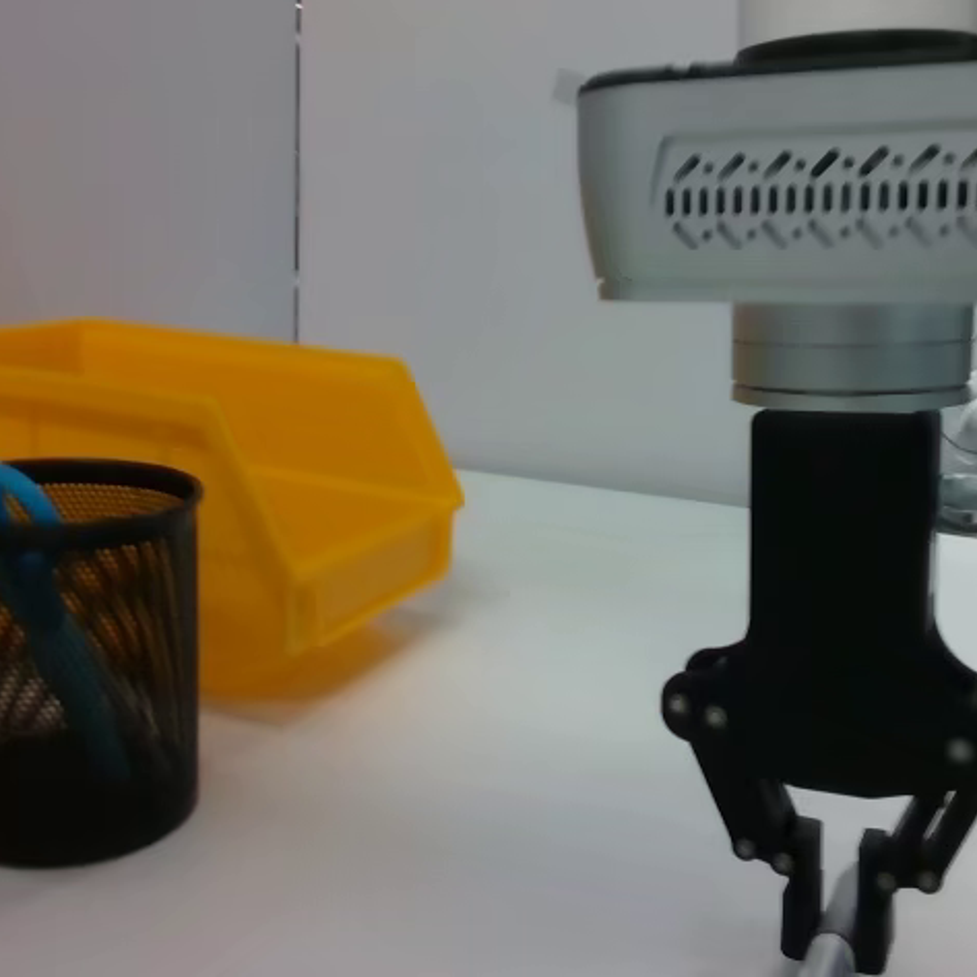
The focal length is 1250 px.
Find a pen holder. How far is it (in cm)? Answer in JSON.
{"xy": [36, 697], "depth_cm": 36.1}
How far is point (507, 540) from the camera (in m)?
0.731
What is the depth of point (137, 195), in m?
0.721
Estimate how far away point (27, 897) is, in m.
0.354
